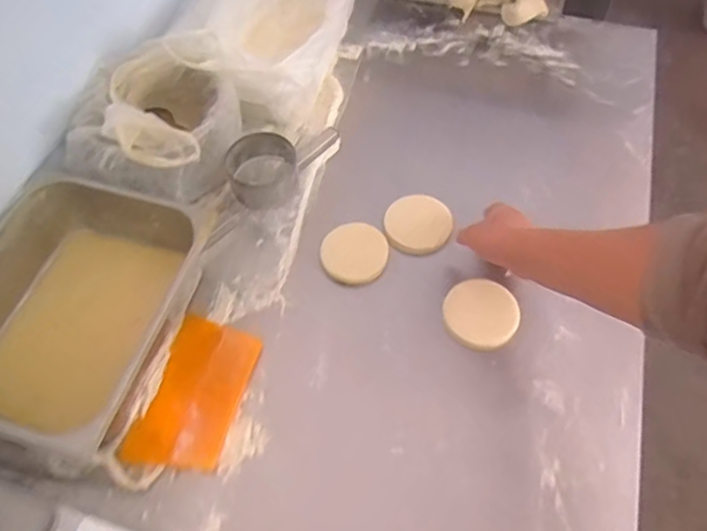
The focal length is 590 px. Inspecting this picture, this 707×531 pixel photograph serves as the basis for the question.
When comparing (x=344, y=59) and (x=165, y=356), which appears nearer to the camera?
(x=165, y=356)

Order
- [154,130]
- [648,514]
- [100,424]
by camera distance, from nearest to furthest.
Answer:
[100,424], [154,130], [648,514]

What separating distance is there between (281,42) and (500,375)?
0.701 meters

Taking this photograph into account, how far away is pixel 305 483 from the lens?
2.186ft

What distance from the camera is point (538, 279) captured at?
2.062 feet

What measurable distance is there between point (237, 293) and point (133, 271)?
210mm

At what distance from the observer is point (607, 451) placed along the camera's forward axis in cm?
67.7

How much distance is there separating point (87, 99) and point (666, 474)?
1490 millimetres

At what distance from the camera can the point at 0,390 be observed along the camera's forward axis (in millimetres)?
732

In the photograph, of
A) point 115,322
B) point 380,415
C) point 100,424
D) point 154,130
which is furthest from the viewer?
point 115,322

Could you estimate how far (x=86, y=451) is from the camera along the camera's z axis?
24.04 inches

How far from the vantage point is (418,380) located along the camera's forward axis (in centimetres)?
71.4

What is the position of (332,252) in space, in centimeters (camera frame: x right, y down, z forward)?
(-3.0, -1.8, 82.2)

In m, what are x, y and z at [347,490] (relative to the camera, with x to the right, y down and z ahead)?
(-0.006, 0.252, 0.663)

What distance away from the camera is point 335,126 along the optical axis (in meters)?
0.969

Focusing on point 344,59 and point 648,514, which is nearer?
point 344,59

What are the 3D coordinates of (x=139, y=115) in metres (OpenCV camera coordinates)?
(-0.283, -0.198, 0.780)

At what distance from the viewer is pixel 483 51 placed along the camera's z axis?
1.073m

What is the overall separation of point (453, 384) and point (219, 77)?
21.06 inches

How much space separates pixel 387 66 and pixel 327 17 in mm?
154

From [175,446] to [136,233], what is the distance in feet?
0.984

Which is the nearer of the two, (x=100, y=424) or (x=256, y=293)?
(x=100, y=424)

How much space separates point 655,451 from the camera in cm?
146.2
